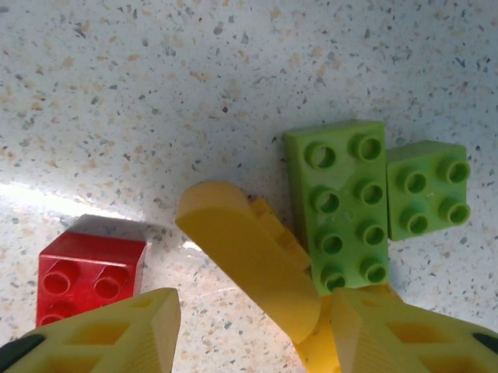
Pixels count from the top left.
If the green eight-stud brick at [342, 205] were pushed sideways toward the image's nearest edge, would it go left or right? Right
If the green four-stud brick at [427, 190] were stacked directly on top of the green eight-stud brick at [342, 205], which way would the green four-stud brick at [427, 190] have to shift sideways in the image: left or right? Left
Would it be wrong to deny that the long red brick at [89, 284] is to the right of the green four-stud brick at [427, 190], from the camera's perspective? No
